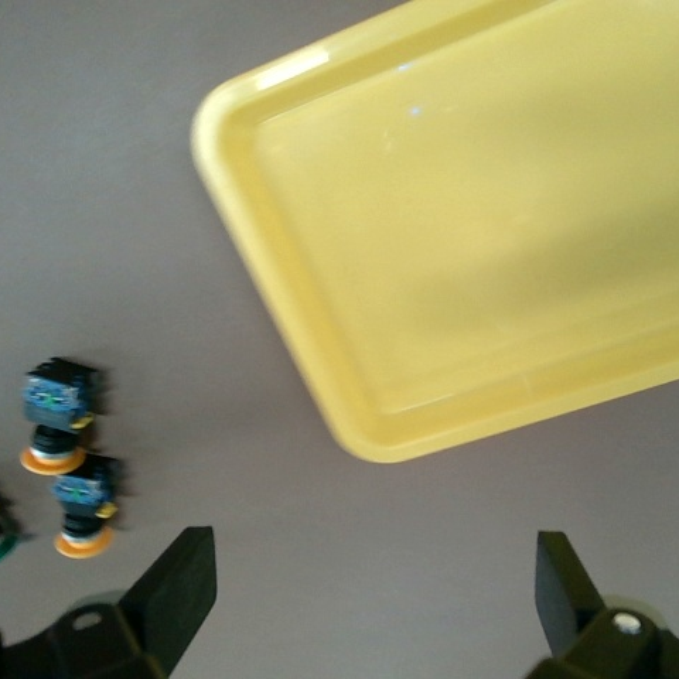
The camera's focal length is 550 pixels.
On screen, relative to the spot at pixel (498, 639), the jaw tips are higher.
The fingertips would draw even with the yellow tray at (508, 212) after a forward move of 19.9 centimeters.
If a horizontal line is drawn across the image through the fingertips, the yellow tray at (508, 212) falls above it.
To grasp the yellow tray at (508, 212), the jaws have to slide right.
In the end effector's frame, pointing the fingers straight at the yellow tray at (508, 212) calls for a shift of 7.1 centimeters right and 11.9 centimeters up.
